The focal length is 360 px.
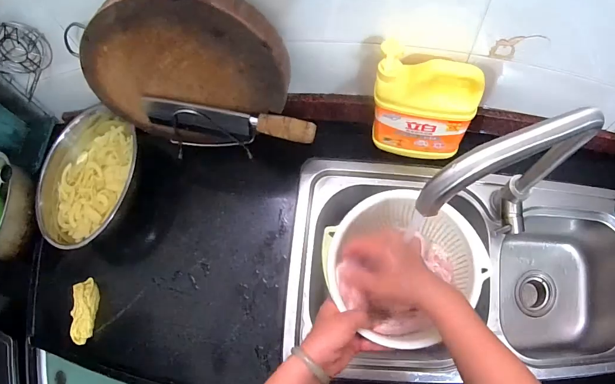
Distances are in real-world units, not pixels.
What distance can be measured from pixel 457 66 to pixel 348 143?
0.261m

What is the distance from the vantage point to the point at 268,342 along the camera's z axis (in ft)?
1.805

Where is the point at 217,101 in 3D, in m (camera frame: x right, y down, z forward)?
(-0.145, -0.142, 0.545)

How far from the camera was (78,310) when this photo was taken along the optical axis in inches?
23.25

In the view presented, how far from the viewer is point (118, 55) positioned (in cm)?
43.7

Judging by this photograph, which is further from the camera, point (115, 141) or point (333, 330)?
point (115, 141)

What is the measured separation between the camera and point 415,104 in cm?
47.0

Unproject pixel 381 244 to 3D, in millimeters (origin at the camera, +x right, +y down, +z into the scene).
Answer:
(87, 62, 419)

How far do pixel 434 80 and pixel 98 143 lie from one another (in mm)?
666

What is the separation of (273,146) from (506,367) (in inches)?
20.44

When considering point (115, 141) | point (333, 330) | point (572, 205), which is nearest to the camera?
point (333, 330)

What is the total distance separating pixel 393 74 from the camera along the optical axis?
456mm

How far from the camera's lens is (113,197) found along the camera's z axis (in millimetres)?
649

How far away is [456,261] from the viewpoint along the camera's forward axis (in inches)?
19.08

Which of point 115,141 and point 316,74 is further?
point 115,141

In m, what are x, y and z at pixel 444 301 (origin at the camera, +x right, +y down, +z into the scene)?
(0.143, 0.116, 0.352)

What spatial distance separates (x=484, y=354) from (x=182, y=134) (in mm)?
587

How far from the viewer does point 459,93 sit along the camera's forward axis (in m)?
0.435

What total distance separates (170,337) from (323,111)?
0.485 m

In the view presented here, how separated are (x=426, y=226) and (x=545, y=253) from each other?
400 mm

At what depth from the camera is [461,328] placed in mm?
331

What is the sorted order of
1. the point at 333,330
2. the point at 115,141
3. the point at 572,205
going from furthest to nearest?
1. the point at 115,141
2. the point at 572,205
3. the point at 333,330
